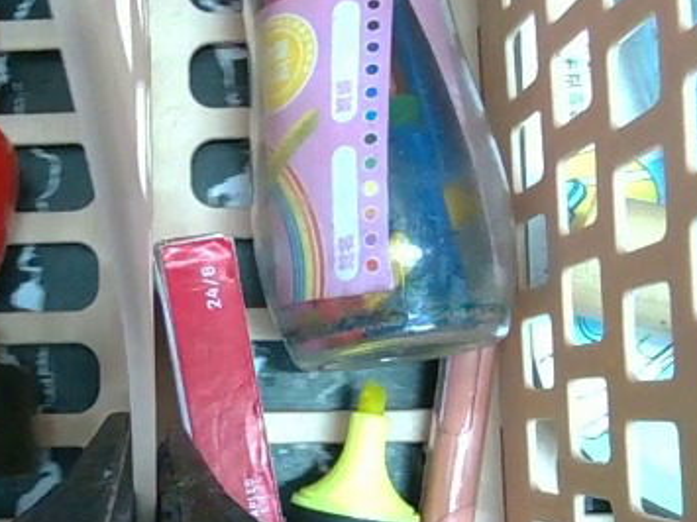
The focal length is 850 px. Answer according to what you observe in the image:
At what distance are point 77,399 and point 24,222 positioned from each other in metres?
0.042

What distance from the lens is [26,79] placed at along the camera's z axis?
194mm

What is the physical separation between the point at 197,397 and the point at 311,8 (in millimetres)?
80

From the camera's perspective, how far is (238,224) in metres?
0.194

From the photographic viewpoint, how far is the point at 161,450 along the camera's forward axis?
0.392ft

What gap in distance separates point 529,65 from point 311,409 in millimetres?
88

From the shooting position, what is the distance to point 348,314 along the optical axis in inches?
6.40

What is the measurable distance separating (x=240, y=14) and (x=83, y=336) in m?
0.085

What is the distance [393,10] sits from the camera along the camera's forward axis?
6.90 inches

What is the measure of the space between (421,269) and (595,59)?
0.161 feet

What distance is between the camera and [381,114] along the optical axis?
6.68 inches

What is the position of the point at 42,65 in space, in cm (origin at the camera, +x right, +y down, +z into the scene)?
(-7.3, -4.7, 19.6)

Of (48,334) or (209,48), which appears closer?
(48,334)

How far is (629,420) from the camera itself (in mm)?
152

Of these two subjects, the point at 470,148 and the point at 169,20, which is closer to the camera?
the point at 470,148

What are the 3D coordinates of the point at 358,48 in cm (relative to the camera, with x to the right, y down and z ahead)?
(0.1, -4.1, 17.2)

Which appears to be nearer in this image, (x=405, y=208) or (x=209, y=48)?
(x=405, y=208)

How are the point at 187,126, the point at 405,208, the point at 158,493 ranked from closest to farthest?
the point at 158,493, the point at 405,208, the point at 187,126

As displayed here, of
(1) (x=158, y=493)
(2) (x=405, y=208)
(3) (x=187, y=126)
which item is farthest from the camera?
(3) (x=187, y=126)

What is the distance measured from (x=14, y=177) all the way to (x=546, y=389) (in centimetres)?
12.0

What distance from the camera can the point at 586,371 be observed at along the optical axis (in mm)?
168

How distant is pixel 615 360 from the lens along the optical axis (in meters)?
0.157

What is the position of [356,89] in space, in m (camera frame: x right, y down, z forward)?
(0.000, -0.033, 0.170)
